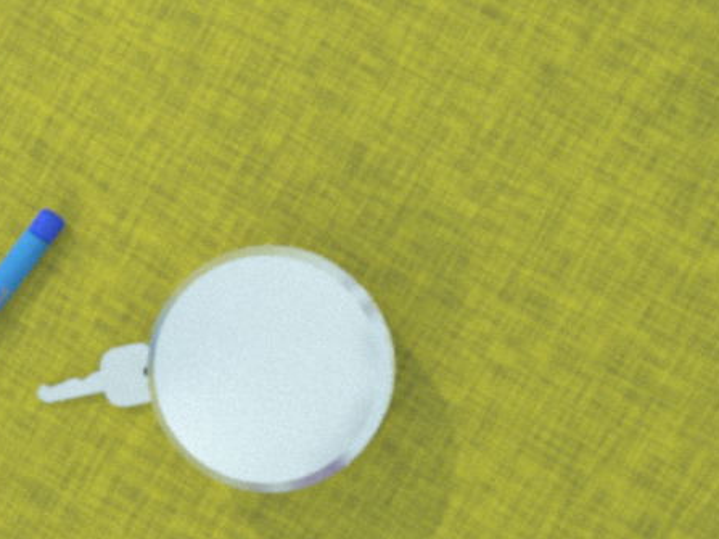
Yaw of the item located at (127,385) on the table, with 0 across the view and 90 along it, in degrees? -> roughly 11°
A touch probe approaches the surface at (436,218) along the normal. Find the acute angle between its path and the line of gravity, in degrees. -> roughly 0°
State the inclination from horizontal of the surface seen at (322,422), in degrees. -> roughly 0°
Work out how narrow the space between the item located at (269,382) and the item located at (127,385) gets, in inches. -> roughly 0.2 inches
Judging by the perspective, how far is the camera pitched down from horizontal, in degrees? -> roughly 82°
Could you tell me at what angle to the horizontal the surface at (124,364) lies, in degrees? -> roughly 0°
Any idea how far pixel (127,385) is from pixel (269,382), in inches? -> roughly 2.7 inches
